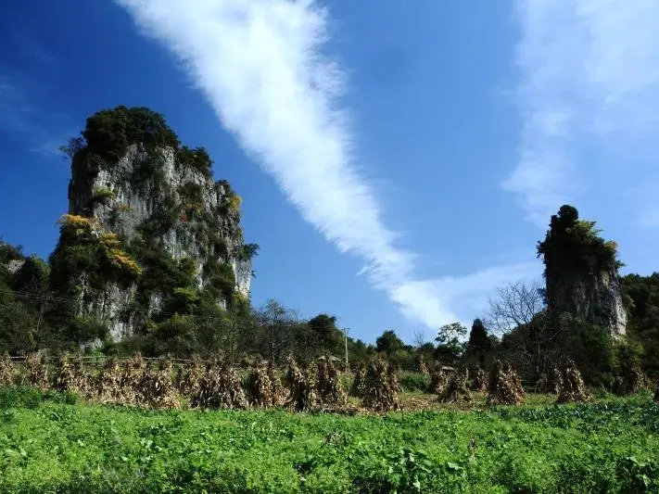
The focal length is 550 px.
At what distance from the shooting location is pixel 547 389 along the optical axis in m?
34.6

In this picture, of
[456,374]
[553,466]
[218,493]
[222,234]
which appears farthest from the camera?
[222,234]

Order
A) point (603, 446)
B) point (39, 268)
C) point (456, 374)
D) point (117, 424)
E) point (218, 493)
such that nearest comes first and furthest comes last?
point (218, 493) < point (603, 446) < point (117, 424) < point (456, 374) < point (39, 268)

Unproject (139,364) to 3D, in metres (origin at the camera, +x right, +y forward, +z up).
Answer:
(-10.23, 29.16, -6.33)

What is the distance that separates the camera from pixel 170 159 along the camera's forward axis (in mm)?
74269

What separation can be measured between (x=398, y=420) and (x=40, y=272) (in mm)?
57604

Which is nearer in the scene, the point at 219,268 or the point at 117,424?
the point at 117,424

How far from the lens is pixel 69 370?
2820cm

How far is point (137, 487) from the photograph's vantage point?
268 inches

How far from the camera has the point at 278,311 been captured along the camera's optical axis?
202ft

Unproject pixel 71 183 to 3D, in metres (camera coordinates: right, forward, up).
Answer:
(-32.45, 68.06, 8.05)

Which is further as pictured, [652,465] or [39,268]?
[39,268]

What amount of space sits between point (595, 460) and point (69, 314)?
180 feet

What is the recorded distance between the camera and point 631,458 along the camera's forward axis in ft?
23.8

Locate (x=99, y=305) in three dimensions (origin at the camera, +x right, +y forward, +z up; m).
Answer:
(-24.11, 56.75, -6.12)

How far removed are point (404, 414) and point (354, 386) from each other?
36.3 ft

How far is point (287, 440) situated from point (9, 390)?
15.3 metres

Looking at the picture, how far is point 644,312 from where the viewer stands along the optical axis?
62691 millimetres

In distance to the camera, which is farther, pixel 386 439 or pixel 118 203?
pixel 118 203

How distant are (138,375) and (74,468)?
20.4 metres

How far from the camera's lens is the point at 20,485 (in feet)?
24.8

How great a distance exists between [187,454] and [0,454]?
11.4 ft

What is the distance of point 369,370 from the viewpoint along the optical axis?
25150mm
